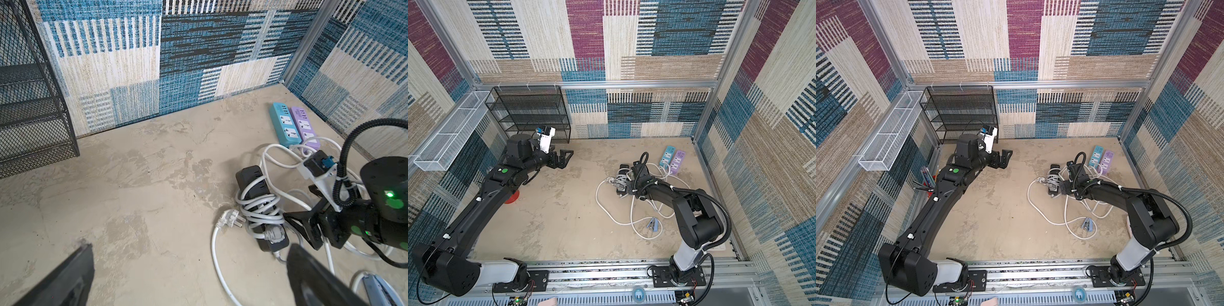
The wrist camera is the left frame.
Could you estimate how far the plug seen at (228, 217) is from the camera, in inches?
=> Around 16.6 inches
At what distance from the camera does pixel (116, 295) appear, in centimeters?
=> Around 32.5 centimeters
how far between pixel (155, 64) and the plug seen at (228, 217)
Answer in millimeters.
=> Around 364 millimeters
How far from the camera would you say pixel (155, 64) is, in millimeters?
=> Around 453 millimeters
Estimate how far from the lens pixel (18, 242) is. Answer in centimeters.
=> Around 33.0 centimeters
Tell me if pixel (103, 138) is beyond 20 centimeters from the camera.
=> Yes
